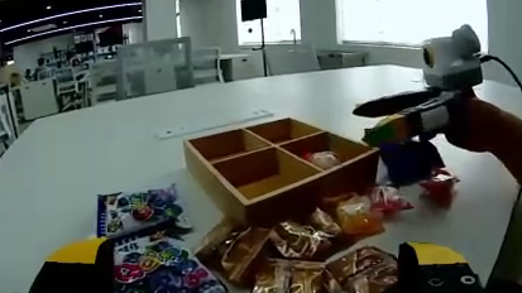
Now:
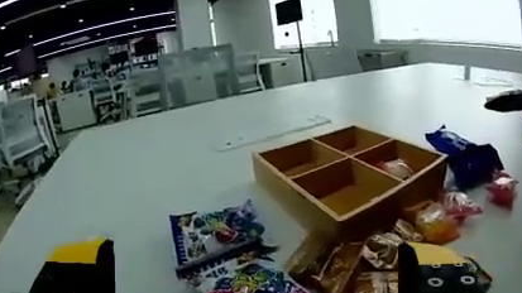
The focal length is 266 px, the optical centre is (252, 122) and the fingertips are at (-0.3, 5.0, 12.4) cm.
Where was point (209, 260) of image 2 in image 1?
[124, 236]
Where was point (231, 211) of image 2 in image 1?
[154, 193]
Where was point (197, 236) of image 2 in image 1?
[117, 214]
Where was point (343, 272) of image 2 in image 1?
[246, 255]
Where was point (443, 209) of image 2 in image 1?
[368, 202]
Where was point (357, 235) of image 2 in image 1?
[266, 221]
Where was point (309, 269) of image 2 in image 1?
[215, 251]
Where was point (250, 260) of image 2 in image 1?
[161, 238]
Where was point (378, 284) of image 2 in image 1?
[281, 272]
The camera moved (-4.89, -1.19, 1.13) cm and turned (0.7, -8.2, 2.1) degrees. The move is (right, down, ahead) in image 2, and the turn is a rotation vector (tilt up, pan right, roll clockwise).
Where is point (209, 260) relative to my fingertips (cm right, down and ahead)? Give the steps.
In image 1: (124, 236)
Lens distortion: too large to triangulate
Depth ≈ 22.7 cm
Right of the camera ≈ -4.1 cm
Down from the camera ≈ 13.2 cm
From the fingertips = (right, down, depth) − fingertips = (-4.1, 13.2, 22.7) − (-0.3, 5.0, 12.4) = (-3.8, 8.2, 10.3) cm
Between the fingers? no
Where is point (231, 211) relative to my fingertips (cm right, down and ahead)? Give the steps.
In image 1: (154, 193)
Lens distortion: too large to triangulate
Depth ≈ 31.1 cm
Right of the camera ≈ -2.5 cm
Down from the camera ≈ 10.9 cm
From the fingertips = (right, down, depth) − fingertips = (-2.5, 10.9, 31.1) − (-0.3, 5.0, 12.4) = (-2.2, 5.9, 18.7) cm
Between the fingers? no
